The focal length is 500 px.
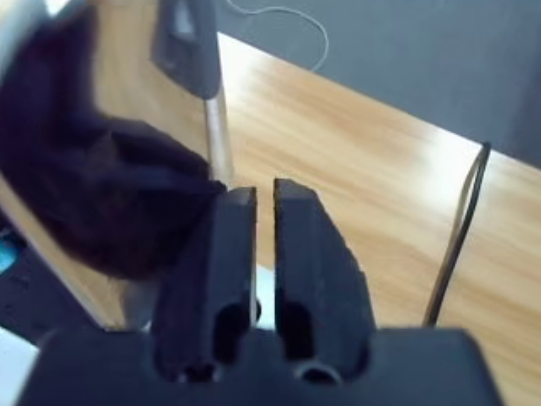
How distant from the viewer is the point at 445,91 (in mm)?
1614

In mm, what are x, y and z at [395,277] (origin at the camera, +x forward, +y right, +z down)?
(438, 109, 65)

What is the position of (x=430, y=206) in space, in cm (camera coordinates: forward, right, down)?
(48.1, 15.3, 0.3)

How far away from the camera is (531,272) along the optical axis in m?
0.459

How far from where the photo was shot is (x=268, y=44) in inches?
63.82

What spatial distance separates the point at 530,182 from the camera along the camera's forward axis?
51.0 cm

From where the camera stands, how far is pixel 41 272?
178mm

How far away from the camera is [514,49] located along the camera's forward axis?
1.751 metres

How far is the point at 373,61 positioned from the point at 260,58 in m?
1.182

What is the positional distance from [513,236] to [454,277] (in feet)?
0.261

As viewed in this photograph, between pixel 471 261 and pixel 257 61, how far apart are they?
0.297 metres

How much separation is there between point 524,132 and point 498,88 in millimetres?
178

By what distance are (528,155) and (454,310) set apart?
50.23 inches

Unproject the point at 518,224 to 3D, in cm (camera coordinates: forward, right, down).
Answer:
(48.3, 23.7, 2.1)

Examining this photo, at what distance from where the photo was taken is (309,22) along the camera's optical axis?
1.689m

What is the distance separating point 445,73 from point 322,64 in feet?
1.338

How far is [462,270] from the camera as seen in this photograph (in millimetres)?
450

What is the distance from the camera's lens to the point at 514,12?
6.071ft
